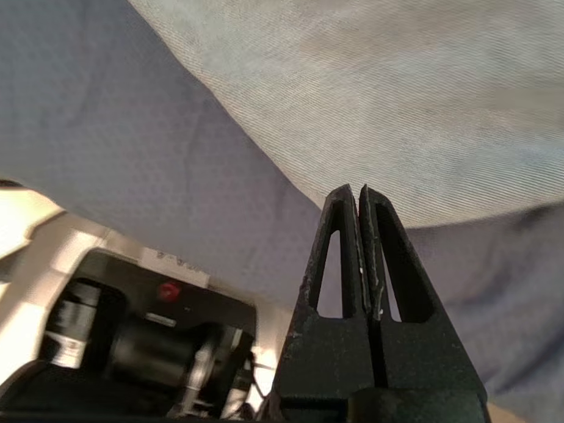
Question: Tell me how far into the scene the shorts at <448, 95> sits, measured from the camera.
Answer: Around 6.5 inches

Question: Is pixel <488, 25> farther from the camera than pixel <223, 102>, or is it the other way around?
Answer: Pixel <223, 102>

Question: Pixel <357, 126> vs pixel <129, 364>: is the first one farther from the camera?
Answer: No

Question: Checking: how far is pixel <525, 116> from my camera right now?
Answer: Around 6.4 inches

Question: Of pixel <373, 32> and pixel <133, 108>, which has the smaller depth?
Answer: Pixel <373, 32>

